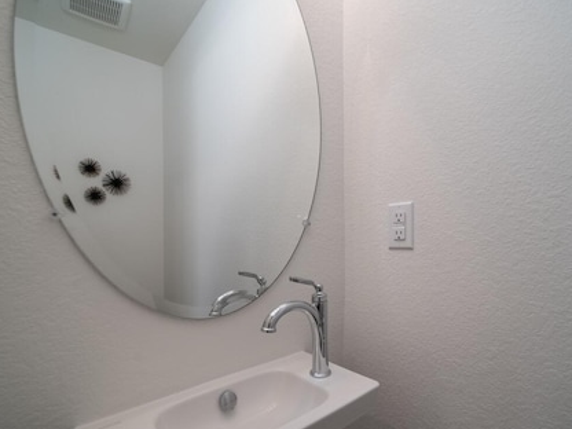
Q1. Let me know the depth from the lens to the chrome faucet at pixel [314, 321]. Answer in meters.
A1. 0.598 meters

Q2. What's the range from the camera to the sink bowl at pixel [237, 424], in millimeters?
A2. 580 millimeters

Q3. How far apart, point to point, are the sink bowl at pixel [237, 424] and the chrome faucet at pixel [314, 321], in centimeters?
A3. 21.5 centimeters

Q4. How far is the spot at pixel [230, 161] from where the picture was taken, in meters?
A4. 0.644 meters

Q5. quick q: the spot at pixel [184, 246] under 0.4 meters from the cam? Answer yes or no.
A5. No

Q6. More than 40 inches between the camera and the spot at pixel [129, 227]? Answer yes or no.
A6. No

